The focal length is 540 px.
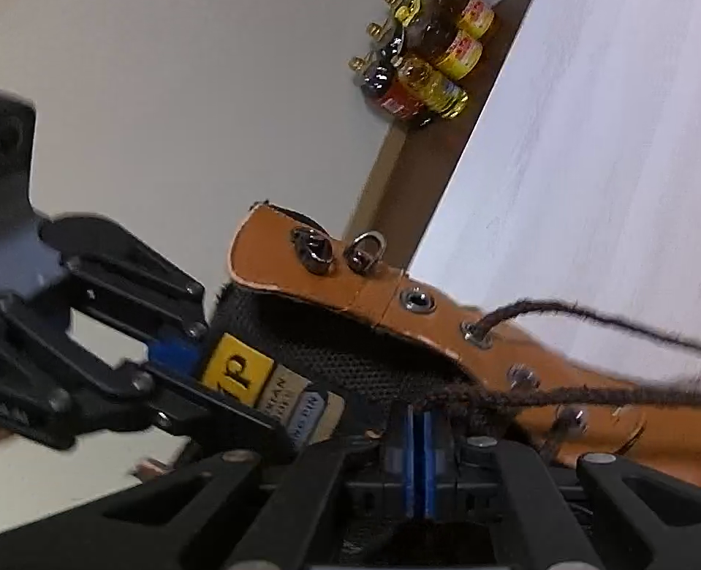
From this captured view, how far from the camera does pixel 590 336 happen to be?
231mm

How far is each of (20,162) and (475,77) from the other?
165.4cm

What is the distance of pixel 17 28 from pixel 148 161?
596 mm

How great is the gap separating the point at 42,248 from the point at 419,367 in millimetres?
127

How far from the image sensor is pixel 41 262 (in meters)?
0.15

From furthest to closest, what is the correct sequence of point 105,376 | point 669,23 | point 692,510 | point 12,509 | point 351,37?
point 351,37
point 12,509
point 669,23
point 105,376
point 692,510

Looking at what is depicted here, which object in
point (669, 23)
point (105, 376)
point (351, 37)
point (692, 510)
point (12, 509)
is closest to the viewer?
point (692, 510)

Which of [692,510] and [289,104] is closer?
[692,510]

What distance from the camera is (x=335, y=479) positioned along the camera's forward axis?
0.08 metres

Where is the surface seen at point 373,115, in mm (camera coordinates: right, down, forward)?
(71, -574, 1800)

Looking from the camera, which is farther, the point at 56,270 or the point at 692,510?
the point at 56,270

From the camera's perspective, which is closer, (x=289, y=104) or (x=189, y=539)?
(x=189, y=539)

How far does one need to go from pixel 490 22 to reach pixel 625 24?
4.974 feet

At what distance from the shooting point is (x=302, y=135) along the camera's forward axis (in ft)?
5.56

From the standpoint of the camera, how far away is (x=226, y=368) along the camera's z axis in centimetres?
14.6

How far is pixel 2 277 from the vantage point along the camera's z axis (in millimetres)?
142

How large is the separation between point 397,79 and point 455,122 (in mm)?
229

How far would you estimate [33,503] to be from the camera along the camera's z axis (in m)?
1.36

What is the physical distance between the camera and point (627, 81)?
265 millimetres

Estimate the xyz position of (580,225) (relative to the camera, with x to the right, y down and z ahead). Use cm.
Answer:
(11.6, -3.1, 25.9)

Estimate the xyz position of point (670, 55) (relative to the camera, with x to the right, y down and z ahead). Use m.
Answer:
(0.171, -0.127, 0.242)

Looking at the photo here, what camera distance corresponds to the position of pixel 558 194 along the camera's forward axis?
281 millimetres

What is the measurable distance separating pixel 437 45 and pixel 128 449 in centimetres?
154.0
